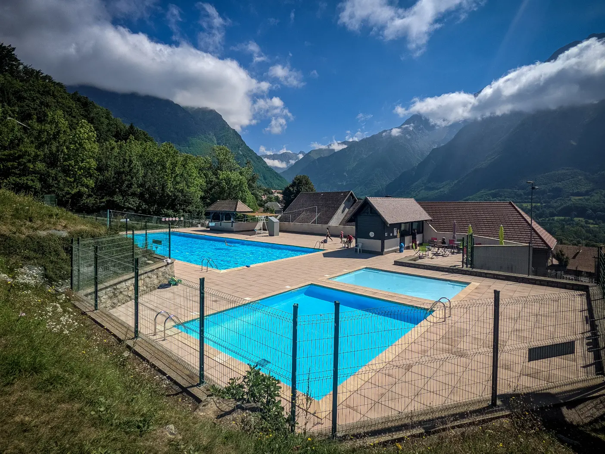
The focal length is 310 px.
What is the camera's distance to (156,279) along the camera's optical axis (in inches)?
439

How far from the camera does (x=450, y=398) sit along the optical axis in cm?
493

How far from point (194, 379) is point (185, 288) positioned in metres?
6.58

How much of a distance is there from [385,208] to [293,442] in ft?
58.1

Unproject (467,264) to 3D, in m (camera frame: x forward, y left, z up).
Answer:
(15.20, -8.02, -1.80)

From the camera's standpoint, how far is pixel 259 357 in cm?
620

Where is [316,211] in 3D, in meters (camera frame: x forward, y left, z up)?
(34.47, -1.54, 1.75)

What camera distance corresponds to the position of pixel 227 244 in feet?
85.3

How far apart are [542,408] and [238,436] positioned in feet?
14.0

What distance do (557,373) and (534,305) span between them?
13.6ft

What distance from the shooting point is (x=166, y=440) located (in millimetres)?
3133

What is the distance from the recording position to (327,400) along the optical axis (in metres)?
4.94

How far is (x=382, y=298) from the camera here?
34.8 feet

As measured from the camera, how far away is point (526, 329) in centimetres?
747

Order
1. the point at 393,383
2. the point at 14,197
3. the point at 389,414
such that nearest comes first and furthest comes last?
1. the point at 389,414
2. the point at 393,383
3. the point at 14,197

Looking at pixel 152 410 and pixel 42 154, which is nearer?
pixel 152 410

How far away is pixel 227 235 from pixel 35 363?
2562cm

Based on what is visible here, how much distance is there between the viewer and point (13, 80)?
4306 centimetres

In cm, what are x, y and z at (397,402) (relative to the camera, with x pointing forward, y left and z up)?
(487, -148, -272)

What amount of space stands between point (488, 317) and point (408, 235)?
13.3 m

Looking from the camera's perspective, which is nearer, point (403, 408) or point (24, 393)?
point (24, 393)

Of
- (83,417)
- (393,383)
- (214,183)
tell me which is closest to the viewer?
(83,417)

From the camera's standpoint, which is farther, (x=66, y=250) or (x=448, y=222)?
(x=448, y=222)
